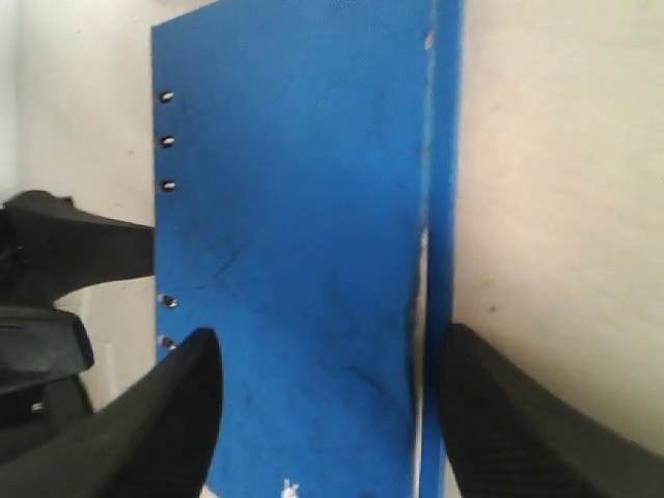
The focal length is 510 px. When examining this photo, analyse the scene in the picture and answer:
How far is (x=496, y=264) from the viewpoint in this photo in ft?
0.395

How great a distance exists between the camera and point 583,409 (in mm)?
105

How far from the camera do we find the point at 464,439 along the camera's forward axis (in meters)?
0.097

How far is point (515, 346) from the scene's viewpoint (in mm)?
117

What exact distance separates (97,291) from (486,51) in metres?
0.375

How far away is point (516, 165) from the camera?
11.6 cm

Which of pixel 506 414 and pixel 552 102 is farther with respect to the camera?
pixel 552 102

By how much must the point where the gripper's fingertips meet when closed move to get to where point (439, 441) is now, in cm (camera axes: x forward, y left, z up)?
(1.2, -2.8, -2.3)

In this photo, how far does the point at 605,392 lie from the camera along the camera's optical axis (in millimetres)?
102

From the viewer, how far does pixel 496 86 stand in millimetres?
119

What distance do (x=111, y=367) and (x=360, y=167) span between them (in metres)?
0.321

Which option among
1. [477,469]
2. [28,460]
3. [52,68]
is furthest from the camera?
[52,68]

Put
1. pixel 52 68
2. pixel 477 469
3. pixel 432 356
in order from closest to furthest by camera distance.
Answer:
pixel 477 469 → pixel 432 356 → pixel 52 68

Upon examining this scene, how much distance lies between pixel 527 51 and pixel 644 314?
0.059m

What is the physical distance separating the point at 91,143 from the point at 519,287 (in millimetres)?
380

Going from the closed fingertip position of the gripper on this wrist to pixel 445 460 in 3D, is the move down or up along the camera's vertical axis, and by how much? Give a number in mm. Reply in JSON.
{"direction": "down", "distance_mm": 28}

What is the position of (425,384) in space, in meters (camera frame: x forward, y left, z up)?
(0.133, -0.025, -0.041)

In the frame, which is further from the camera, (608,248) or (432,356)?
(432,356)

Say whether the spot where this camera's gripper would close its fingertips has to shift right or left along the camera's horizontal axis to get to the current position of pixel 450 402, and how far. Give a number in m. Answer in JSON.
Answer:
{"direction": "right", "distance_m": 0.025}

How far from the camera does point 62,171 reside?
0.492m

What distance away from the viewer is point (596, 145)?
102 millimetres

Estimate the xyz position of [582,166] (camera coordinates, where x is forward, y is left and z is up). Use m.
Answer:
(0.104, -0.051, 0.012)

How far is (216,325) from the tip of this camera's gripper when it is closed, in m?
0.082

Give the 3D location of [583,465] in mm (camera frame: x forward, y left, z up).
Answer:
(64, -32, -30)

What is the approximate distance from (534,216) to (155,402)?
0.277 ft

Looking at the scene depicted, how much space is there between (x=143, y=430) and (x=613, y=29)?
0.108 metres
